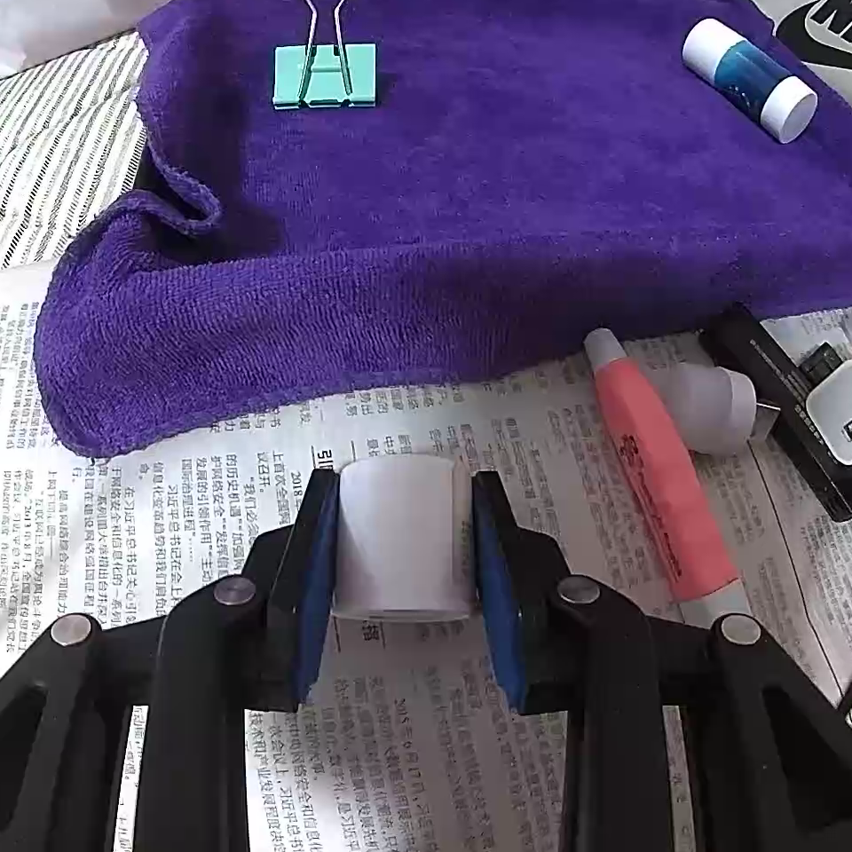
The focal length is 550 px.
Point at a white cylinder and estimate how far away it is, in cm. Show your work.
Position in the image: (404, 541)
Edge pixels: (337, 538), (472, 538)
Apparent span = 472 − 337 = 135 px
True span ≈ 2.6 cm
Depth = focal length × true span ÷ apparent span = 550 × 2.6 ÷ 135 = 10.6 cm
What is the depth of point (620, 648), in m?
0.064
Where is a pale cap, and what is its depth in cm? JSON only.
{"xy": [714, 408], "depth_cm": 12.2}
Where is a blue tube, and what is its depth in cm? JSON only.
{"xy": [750, 80], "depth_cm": 21.0}
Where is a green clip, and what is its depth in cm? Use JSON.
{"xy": [326, 77], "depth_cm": 19.7}
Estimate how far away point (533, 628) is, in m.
0.072
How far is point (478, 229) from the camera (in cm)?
16.8
